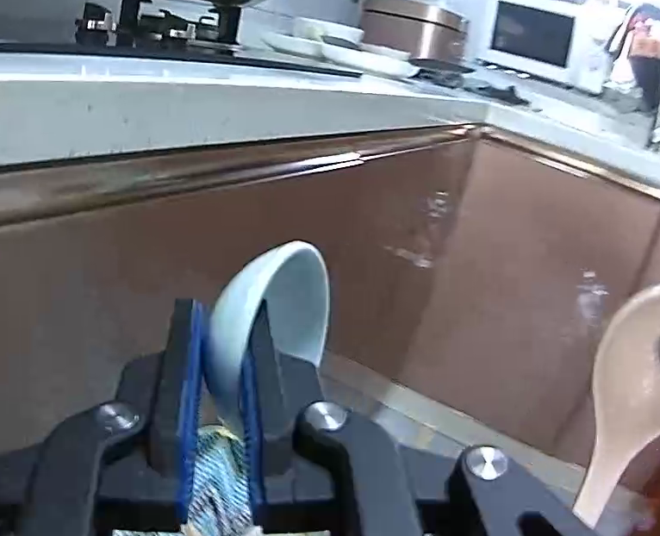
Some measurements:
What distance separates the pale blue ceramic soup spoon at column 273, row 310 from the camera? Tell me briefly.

It's 0.125 meters away.

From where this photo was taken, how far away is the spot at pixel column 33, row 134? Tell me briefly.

0.222 meters.

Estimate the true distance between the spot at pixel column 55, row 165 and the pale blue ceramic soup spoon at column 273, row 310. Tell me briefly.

0.189 meters or so.

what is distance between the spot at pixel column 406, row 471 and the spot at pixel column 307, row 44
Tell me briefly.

Just about 1.004 meters.

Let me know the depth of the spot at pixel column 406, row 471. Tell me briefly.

Around 0.076 meters.

